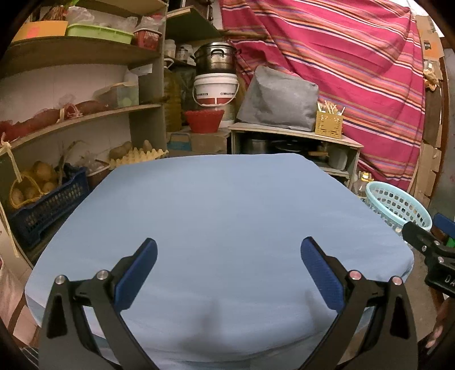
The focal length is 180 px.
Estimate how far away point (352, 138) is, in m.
1.025
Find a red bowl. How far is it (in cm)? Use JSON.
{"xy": [203, 119], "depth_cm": 87.6}
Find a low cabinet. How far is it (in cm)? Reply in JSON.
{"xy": [293, 142], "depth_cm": 98.7}
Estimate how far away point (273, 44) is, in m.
0.915
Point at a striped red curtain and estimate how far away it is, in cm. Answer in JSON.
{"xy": [355, 71], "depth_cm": 81.0}
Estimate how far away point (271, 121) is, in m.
0.967
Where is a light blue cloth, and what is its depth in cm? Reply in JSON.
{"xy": [216, 205], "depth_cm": 34.8}
